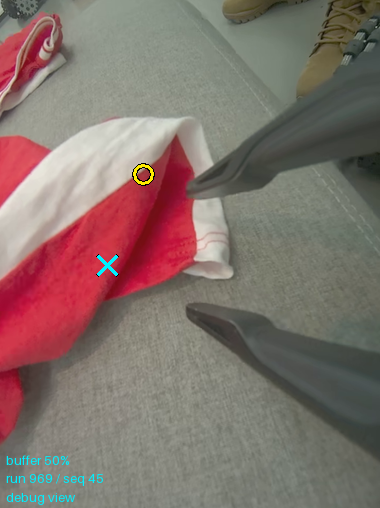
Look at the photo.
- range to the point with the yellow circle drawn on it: 0.110 m
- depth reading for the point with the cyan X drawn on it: 0.109 m
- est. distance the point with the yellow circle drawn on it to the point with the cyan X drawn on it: 0.041 m
